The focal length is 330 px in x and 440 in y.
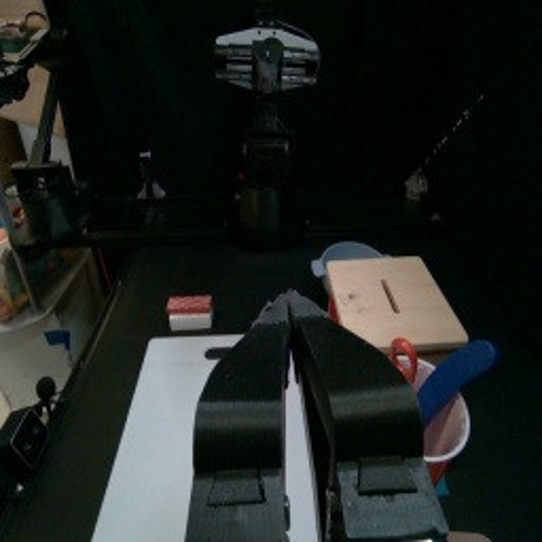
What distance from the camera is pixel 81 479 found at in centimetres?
38.3

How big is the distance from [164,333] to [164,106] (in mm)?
431

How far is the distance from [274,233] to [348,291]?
0.23 metres

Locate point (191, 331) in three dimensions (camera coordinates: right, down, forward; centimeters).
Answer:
(-13.7, 7.5, 55.4)

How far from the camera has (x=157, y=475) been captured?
0.39m

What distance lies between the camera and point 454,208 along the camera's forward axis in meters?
0.75

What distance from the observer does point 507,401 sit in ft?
1.53

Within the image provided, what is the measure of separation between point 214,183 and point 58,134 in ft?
1.29

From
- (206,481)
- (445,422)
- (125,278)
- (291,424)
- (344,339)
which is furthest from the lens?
(125,278)

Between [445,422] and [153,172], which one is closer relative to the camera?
[445,422]

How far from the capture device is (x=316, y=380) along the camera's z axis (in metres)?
0.09

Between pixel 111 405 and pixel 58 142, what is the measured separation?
612 mm

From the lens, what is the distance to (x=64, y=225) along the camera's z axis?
2.317ft

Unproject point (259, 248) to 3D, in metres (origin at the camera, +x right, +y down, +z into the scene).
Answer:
(-0.030, -0.037, 0.723)

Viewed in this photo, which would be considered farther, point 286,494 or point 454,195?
point 454,195

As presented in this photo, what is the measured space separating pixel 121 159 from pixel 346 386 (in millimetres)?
857

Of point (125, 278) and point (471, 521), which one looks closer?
point (471, 521)

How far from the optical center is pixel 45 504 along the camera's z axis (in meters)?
0.36

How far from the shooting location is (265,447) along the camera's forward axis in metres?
0.07

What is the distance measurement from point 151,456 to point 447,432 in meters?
0.34

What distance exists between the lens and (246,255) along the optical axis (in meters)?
0.72

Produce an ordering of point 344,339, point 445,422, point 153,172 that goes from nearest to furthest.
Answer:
point 344,339 → point 445,422 → point 153,172

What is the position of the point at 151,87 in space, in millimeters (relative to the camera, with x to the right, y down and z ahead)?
(-279, -315, 753)
